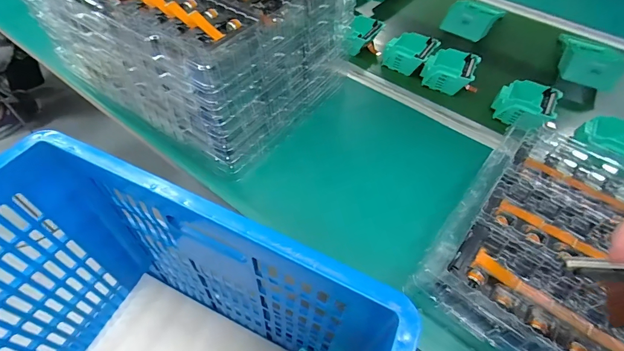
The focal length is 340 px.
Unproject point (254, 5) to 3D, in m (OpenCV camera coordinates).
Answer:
(-0.068, -0.199, 0.398)

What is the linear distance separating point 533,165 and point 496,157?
51mm

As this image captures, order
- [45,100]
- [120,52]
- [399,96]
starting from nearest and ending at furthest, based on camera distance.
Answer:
1. [120,52]
2. [399,96]
3. [45,100]

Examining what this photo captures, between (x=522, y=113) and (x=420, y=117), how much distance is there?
0.493ft

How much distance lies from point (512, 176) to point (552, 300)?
0.140 meters

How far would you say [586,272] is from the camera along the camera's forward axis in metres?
0.249

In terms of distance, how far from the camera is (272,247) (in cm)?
33.6

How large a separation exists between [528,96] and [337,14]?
1.119 ft

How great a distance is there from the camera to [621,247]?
0.791ft

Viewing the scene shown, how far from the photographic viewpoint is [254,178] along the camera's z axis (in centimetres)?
46.8

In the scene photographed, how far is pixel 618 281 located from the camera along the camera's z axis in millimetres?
236

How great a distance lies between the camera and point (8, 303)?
1.457 ft

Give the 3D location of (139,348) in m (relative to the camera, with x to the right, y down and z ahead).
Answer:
(-0.309, 0.310, 0.608)

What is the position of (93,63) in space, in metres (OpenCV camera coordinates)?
(-0.309, -0.158, 0.480)

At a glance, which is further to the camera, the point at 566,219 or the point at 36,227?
the point at 36,227

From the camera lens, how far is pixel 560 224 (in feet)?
1.220

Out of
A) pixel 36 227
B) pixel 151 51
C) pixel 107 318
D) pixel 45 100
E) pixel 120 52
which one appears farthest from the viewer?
pixel 45 100

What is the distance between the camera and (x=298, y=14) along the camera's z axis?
1.344 feet

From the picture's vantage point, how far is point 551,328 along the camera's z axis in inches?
11.98

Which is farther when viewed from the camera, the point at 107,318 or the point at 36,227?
the point at 107,318

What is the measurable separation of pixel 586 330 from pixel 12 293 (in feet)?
2.141

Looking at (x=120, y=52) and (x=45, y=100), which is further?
(x=45, y=100)

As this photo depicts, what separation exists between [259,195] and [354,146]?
0.565ft
